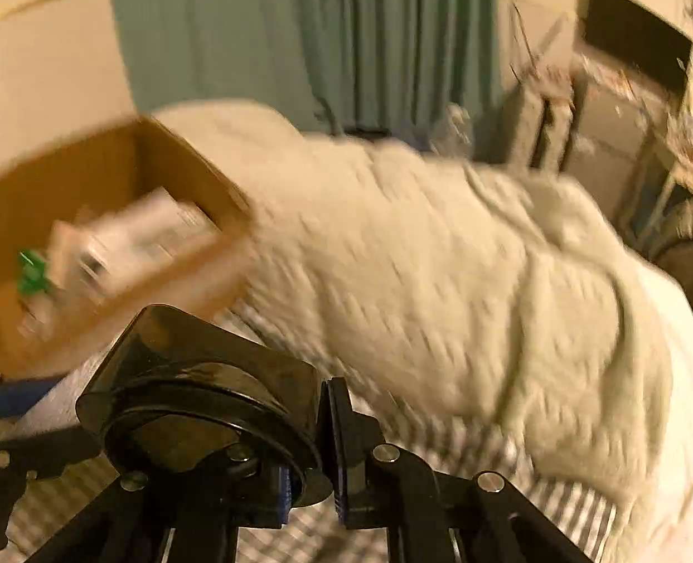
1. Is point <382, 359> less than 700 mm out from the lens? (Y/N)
Y
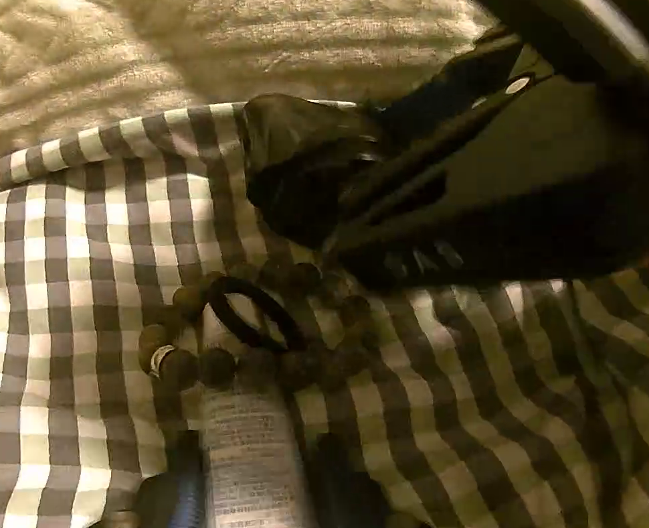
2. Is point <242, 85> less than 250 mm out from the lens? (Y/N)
Y
